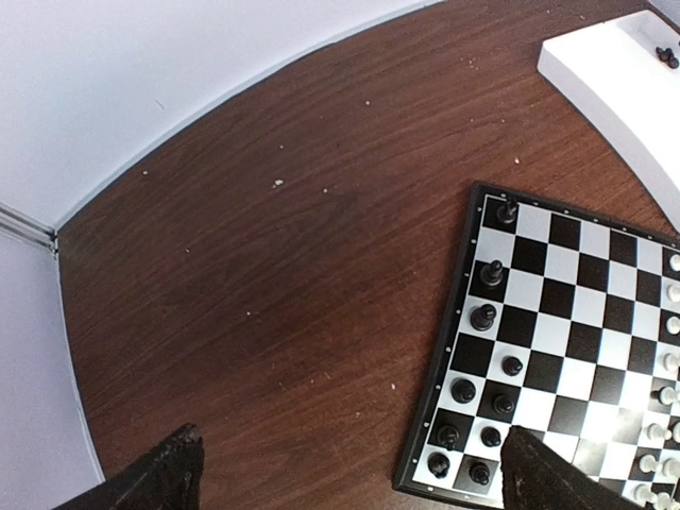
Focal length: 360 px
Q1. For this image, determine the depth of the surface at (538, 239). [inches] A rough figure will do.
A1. 11

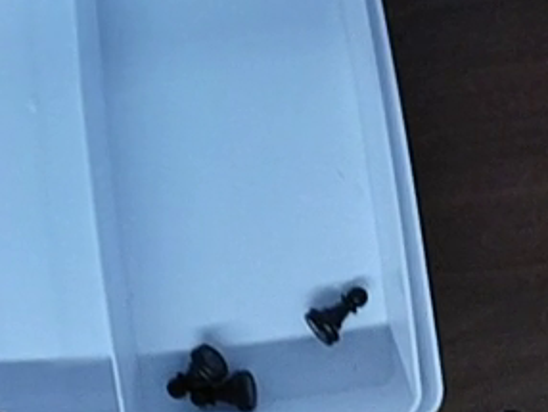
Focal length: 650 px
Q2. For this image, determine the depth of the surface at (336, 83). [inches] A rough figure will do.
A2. 10

